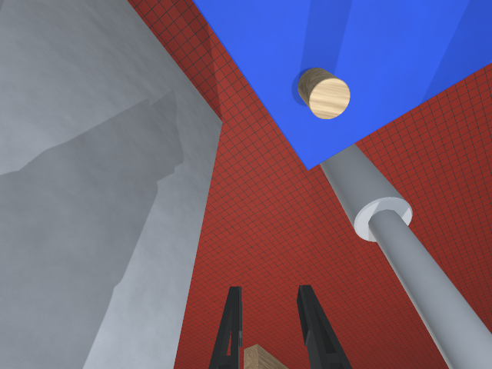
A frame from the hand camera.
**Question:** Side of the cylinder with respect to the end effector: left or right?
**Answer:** right

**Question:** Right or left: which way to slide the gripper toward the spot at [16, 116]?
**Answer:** left

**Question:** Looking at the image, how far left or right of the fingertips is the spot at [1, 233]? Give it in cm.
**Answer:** left: 21.4 cm

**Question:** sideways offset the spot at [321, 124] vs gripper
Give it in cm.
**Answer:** right: 9.8 cm

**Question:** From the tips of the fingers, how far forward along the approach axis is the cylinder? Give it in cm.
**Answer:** around 21.8 cm

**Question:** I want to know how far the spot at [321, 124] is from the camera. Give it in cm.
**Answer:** around 36.9 cm

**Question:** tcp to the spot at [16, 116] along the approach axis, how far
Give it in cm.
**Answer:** around 23.1 cm

